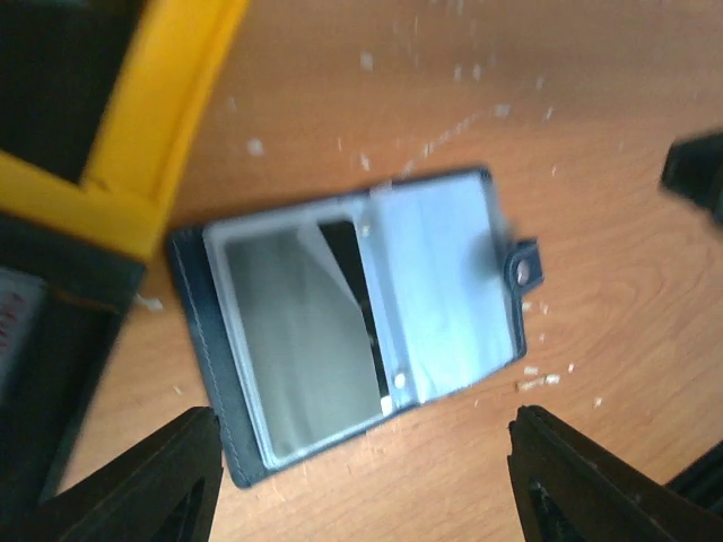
<question>What distance is the surface at (x=573, y=388) from the camera at? Measure in meters.</question>
<answer>That's 0.256 m.</answer>
<question>The surface at (x=632, y=270) is how far from the camera? Measure in meters.</question>
<answer>0.280 m, roughly.</answer>
<question>From the camera, how far is the surface at (x=50, y=63)? Measure in meters.</question>
<answer>The surface at (x=50, y=63) sits about 0.148 m away.</answer>
<question>Say which is more distant from the camera: the surface at (x=668, y=355) or the surface at (x=537, y=462).</question>
<answer>the surface at (x=668, y=355)</answer>
<question>Is the surface at (x=685, y=271) less than 0.4 m from the camera?</question>
<answer>Yes.</answer>
<question>Could you work out the distance between the surface at (x=33, y=123) and the surface at (x=573, y=388)? Measure in meters.</question>
<answer>That's roughly 0.284 m.</answer>
<question>How far does the surface at (x=33, y=123) lie from the point of view of this shot? Measure in meters.</question>
<answer>The surface at (x=33, y=123) sits about 0.146 m away.</answer>
<question>Measure the straight-line distance from the surface at (x=537, y=462) to the surface at (x=632, y=270). Measure in meters.</question>
<answer>Approximately 0.243 m.</answer>
